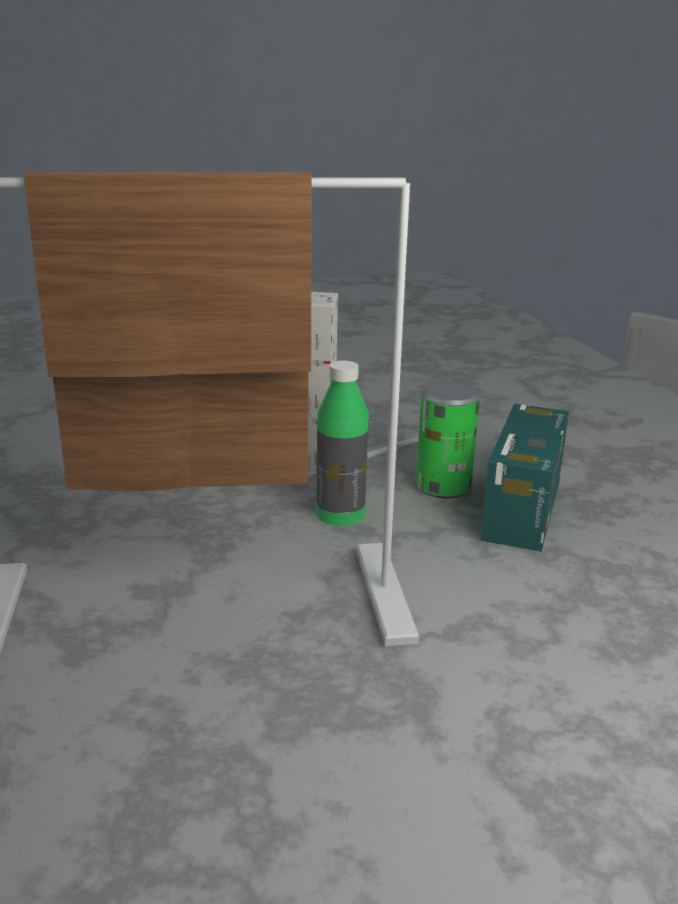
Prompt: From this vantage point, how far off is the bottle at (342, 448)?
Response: The camera is 93.3 cm from the bottle at (342, 448).

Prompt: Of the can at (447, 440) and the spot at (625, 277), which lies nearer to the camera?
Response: It's the can at (447, 440).

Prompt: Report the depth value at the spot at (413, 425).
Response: About 123.1 cm from the camera.

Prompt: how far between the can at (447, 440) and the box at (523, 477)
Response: It's about 12.4 cm.

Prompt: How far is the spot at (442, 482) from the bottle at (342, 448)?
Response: About 15.2 cm, straight-line.

